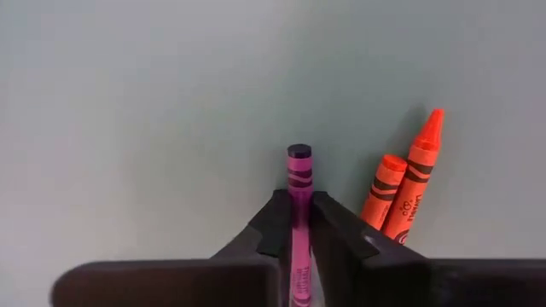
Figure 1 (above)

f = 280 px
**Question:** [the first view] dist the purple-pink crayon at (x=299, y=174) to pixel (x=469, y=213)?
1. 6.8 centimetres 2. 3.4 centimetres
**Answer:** 1

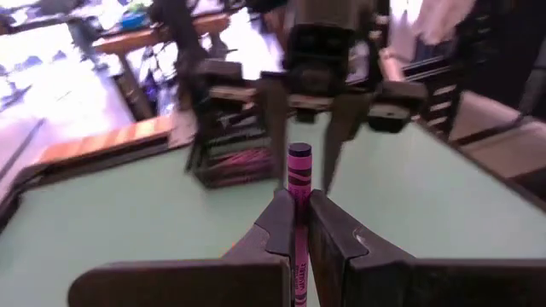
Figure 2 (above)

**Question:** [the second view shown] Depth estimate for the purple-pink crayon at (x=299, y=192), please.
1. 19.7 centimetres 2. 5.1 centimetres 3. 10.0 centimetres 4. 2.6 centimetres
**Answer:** 3

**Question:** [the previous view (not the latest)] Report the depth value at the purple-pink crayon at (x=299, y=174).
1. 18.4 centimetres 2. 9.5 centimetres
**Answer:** 2

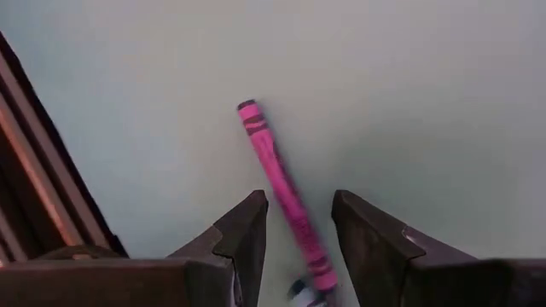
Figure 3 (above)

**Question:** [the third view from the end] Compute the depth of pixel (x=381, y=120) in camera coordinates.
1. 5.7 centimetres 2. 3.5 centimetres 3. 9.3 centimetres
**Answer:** 3

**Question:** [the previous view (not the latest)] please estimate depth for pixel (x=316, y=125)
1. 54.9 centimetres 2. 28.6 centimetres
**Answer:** 1

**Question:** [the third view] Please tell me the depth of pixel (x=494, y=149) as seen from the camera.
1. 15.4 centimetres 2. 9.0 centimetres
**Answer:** 2

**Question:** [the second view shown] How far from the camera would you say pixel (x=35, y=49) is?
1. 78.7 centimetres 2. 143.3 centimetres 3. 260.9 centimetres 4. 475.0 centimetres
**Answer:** 3

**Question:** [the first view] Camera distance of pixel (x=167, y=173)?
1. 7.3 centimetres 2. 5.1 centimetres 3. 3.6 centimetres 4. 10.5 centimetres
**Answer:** 4

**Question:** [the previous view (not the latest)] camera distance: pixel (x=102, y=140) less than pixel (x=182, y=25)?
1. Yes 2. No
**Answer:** 2

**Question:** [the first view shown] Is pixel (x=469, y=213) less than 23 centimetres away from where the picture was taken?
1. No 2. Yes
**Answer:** 2

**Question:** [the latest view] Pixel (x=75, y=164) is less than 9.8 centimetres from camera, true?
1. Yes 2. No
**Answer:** 2

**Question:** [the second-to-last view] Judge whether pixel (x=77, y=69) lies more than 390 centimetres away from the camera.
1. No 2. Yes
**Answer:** 1

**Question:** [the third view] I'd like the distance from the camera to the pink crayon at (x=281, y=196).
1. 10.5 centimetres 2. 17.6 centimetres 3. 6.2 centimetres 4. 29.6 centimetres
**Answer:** 1

